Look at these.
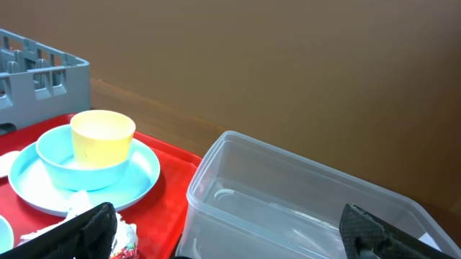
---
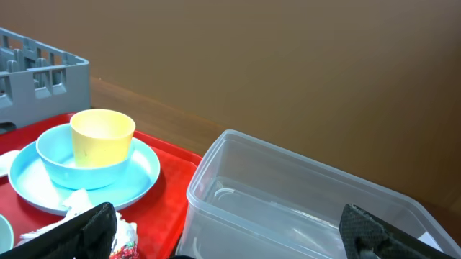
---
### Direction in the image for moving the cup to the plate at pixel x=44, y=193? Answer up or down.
down

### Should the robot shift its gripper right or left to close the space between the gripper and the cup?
left

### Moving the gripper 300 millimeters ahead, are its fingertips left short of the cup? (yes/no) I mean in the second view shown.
no

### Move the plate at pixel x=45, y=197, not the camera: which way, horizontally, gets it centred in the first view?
right

